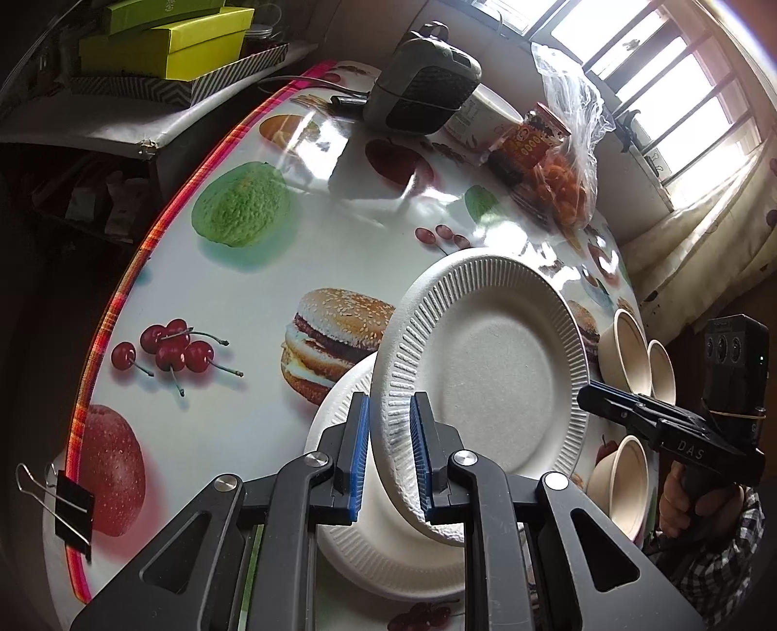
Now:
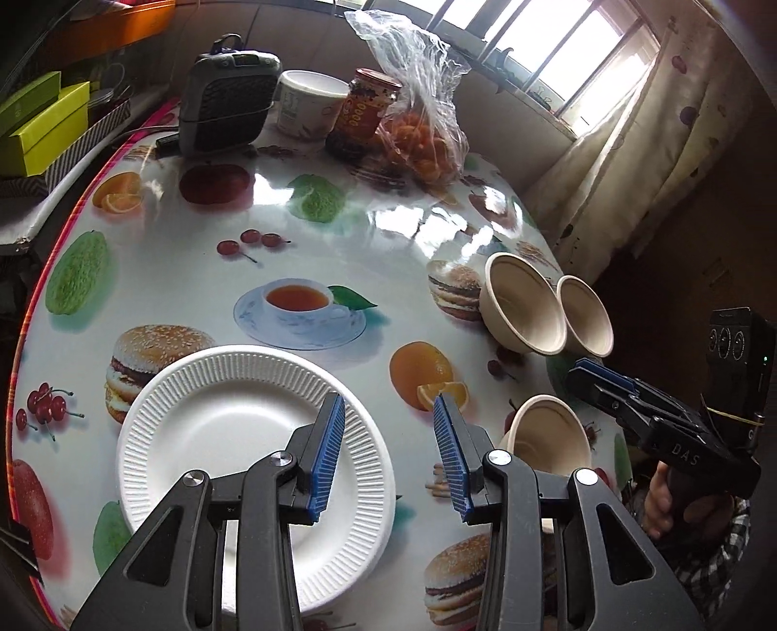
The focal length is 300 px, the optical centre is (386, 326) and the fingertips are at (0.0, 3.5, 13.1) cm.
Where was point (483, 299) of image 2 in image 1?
[605, 346]
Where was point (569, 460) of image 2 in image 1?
[631, 495]
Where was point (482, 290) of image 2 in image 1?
[603, 337]
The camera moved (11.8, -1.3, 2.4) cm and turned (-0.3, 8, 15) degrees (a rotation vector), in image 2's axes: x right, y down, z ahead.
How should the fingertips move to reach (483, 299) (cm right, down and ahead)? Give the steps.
Match in image 1: (605, 346)
Lens distortion: too large to triangulate
Estimated depth ≈ 30.1 cm
Right of the camera ≈ 10.1 cm
Down from the camera ≈ -2.8 cm
Offset = (right, down, depth) − fingertips = (10.1, -2.8, 30.1) − (0.0, 3.5, 13.1) = (10.1, -6.3, 17.0) cm
Is that point where the fingertips would close? no
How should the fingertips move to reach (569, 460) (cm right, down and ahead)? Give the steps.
Match in image 1: (631, 495)
Lens distortion: too large to triangulate
Estimated depth ≈ 24.7 cm
Right of the camera ≈ 19.1 cm
Down from the camera ≈ 14.1 cm
Offset = (right, down, depth) − fingertips = (19.1, 14.1, 24.7) − (0.0, 3.5, 13.1) = (19.1, 10.6, 11.6) cm
Is that point where the fingertips would close? no
